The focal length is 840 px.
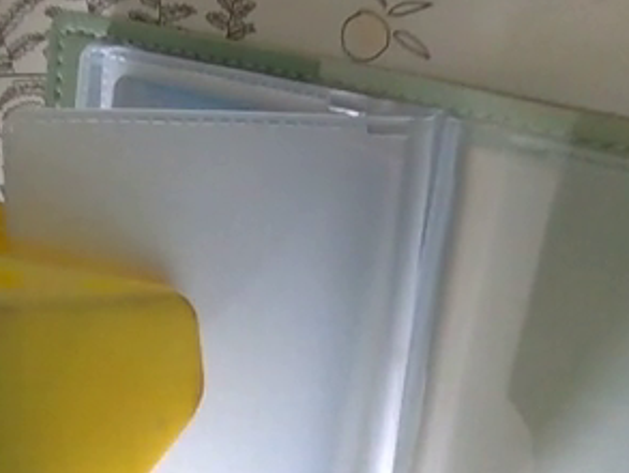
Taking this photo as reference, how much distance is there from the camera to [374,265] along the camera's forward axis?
4.97 inches

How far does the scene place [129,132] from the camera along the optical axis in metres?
0.104

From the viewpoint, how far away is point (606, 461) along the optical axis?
0.373 ft

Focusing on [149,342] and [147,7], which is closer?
[149,342]

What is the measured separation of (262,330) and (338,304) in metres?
0.013

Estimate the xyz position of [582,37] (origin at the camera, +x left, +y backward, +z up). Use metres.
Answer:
(-0.036, -0.115, 0.027)

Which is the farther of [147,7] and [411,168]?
[147,7]

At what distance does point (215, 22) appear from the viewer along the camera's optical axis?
0.489 feet

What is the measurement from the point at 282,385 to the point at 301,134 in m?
0.037

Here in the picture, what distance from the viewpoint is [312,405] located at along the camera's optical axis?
129mm

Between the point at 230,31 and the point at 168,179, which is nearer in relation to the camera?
the point at 168,179

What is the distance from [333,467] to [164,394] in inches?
1.89

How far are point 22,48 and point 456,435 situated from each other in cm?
12.1

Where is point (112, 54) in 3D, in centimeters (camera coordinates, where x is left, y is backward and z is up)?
(3.8, -15.7, 3.4)

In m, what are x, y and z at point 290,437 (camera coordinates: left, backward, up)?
(0.004, -0.129, -0.031)

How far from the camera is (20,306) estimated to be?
78 mm

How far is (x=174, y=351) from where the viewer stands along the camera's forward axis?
0.099m

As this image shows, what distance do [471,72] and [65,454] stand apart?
7.8 centimetres

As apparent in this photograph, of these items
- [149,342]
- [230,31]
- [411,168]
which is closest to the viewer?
[149,342]

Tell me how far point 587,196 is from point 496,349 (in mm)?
25

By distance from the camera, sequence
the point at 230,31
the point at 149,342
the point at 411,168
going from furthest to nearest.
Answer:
1. the point at 230,31
2. the point at 411,168
3. the point at 149,342

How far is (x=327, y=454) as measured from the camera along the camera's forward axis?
0.441 feet

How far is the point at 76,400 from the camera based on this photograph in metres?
0.084
